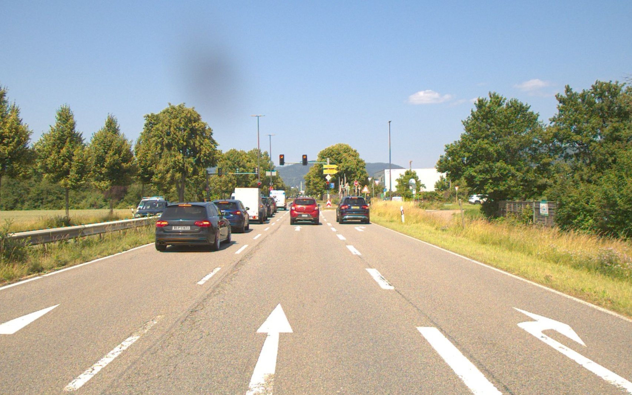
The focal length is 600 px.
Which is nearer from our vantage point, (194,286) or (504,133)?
(194,286)

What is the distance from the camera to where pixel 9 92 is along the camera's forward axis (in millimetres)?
42284

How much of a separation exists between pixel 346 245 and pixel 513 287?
925 cm

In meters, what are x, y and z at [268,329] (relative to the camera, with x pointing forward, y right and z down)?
(7.10, -0.57, 1.50)

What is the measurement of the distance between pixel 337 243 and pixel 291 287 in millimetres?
10004

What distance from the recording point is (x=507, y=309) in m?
8.34

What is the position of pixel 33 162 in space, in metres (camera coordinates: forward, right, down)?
(42.62, -20.04, -2.36)

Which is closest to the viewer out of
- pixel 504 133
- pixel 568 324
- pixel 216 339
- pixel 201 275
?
pixel 216 339

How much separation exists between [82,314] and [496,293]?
6361 millimetres

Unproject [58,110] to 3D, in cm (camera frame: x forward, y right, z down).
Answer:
(5314, -2277, -729)

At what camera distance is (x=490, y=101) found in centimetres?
4546

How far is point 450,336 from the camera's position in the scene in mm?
6824

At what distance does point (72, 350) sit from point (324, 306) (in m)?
3.59

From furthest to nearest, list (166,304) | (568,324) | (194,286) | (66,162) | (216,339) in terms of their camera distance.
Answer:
1. (66,162)
2. (194,286)
3. (166,304)
4. (568,324)
5. (216,339)

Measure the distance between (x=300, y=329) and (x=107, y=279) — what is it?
19.2 feet

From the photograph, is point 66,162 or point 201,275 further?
point 66,162

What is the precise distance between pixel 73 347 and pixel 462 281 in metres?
7.32

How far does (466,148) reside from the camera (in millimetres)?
45012

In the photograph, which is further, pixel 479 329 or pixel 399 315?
pixel 399 315

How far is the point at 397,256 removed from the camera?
636 inches

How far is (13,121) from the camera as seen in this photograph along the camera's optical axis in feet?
133

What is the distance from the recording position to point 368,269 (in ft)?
42.4

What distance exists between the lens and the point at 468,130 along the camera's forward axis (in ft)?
146
